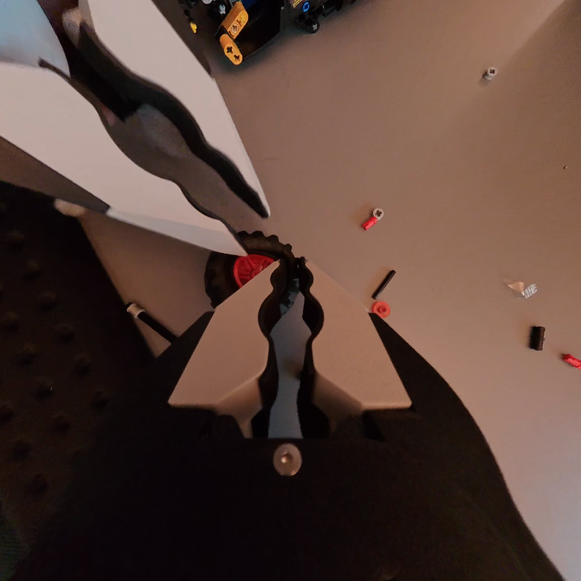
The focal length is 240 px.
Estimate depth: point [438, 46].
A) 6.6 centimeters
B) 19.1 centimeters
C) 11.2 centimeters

B

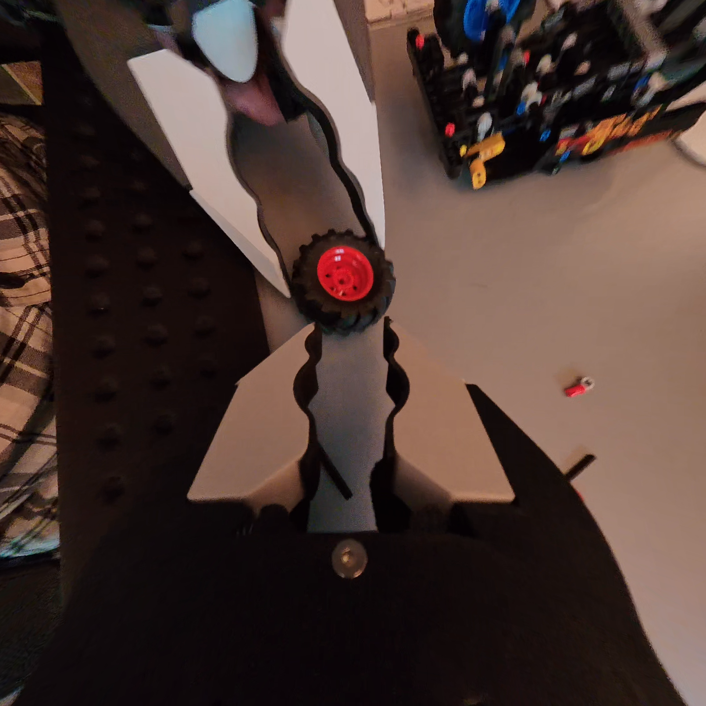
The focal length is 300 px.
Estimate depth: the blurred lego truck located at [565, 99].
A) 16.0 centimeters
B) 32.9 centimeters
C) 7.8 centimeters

A

